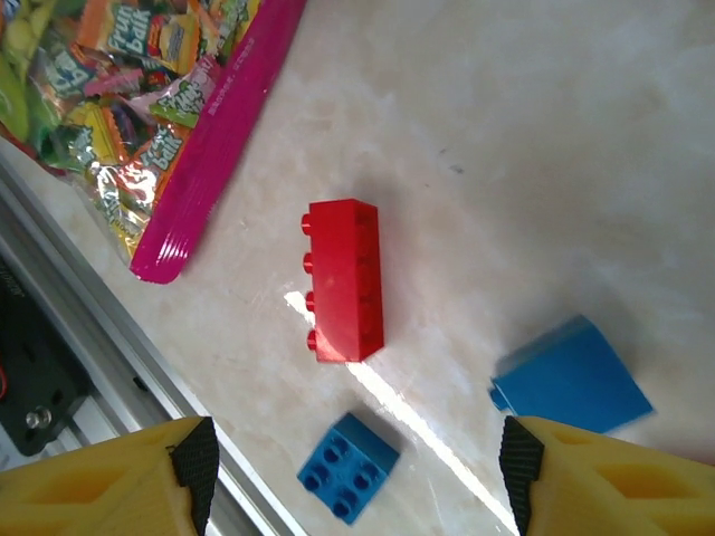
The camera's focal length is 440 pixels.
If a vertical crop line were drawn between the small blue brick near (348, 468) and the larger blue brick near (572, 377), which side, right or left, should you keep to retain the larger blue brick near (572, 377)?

Right.

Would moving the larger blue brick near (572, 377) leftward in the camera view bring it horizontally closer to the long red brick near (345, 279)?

Yes.

